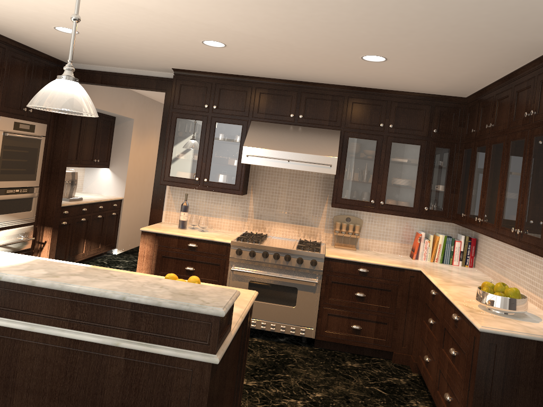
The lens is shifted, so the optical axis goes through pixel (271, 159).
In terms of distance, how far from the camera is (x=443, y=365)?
3.35 meters

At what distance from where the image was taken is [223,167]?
4930mm

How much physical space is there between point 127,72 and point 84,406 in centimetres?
414

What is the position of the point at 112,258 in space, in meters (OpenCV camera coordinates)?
(-2.41, 1.51, 7.08)

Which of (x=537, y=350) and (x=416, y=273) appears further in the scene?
(x=416, y=273)

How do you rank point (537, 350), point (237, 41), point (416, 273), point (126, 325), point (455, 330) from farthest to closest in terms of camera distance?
point (416, 273)
point (237, 41)
point (455, 330)
point (537, 350)
point (126, 325)

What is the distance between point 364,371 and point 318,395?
70 cm

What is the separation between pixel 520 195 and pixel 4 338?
3052mm

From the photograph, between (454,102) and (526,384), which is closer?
(526,384)

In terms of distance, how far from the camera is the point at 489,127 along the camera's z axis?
3.90 metres

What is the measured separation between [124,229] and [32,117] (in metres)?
3.03

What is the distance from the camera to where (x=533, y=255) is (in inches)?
137

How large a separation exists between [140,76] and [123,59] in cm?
51

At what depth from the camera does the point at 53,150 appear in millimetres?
5441

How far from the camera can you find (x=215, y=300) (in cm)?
193

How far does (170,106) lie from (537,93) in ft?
11.3

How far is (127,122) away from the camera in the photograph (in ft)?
24.5

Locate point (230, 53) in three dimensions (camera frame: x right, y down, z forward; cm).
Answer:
(-35, -90, 401)

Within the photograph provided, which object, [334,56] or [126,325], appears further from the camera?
[334,56]

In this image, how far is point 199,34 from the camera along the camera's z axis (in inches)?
139

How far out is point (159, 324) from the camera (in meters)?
1.88

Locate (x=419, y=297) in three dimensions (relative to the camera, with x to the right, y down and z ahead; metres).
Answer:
(1.36, 1.28, 4.32)

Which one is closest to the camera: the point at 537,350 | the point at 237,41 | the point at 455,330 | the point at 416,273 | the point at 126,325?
the point at 126,325
